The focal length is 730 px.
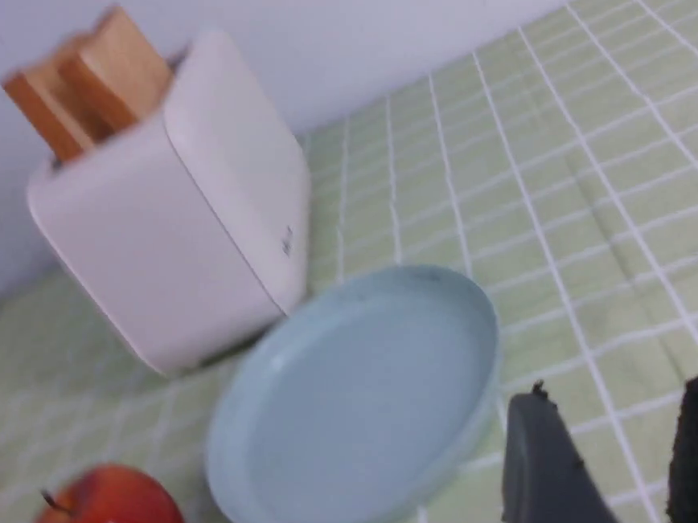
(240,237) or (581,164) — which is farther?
(581,164)

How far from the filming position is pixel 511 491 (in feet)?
0.307

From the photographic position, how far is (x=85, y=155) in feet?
1.517

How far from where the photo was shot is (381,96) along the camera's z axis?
0.797 meters

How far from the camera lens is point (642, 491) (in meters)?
0.293

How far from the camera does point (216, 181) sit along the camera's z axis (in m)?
0.449

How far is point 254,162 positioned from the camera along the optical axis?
1.681ft

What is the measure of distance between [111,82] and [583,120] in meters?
0.326

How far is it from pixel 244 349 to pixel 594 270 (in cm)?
25.3

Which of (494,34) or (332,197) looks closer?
(332,197)

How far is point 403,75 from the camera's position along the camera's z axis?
781 mm

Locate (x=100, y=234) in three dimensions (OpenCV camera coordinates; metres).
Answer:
(-0.157, -0.017, 0.457)

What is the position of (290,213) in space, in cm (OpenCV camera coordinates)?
(-4.3, -3.6, 53.7)

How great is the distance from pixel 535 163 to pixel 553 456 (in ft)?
1.472

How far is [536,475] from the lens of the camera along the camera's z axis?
0.088 meters

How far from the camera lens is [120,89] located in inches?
18.27

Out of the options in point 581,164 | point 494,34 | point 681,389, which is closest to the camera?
point 681,389

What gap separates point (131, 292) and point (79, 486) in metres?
0.143

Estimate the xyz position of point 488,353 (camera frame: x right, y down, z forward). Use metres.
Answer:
(0.073, 0.048, 0.382)

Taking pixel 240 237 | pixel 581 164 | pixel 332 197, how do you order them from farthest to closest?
pixel 332 197 > pixel 581 164 > pixel 240 237

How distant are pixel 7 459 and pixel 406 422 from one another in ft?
1.264

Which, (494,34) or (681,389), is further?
(494,34)

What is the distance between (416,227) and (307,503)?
0.749ft
